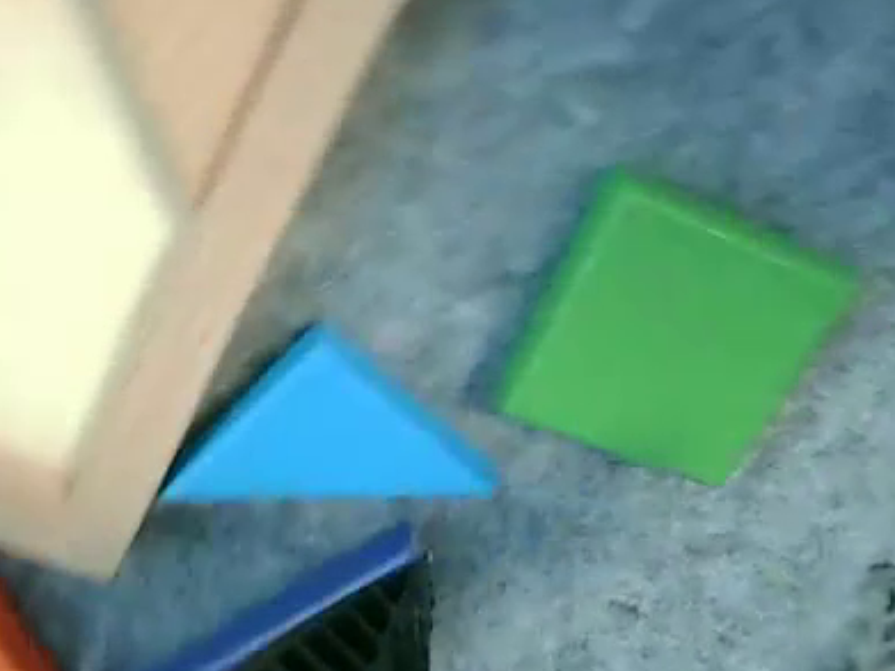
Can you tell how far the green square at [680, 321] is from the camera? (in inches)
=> 5 inches.
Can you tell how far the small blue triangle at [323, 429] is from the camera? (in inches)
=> 6 inches.
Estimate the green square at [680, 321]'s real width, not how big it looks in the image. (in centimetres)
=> 4 centimetres.
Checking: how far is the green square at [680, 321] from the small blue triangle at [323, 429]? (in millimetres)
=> 49 millimetres.
